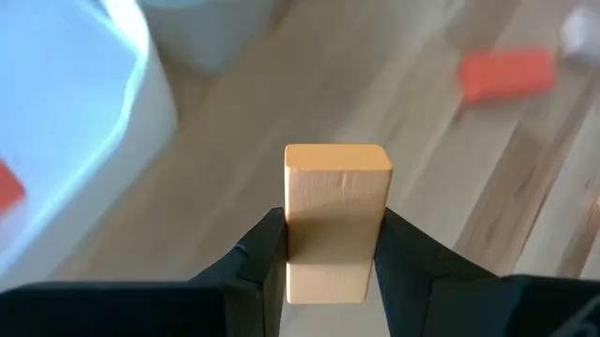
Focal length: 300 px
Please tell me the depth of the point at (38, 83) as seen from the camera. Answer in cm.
17 centimetres
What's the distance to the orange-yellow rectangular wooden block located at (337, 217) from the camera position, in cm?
9 centimetres
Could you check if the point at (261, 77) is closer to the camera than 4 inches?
no
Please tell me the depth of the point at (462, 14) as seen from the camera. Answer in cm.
22 centimetres
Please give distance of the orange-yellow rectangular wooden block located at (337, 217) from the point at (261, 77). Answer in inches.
5 inches
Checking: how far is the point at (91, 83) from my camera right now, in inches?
7 inches
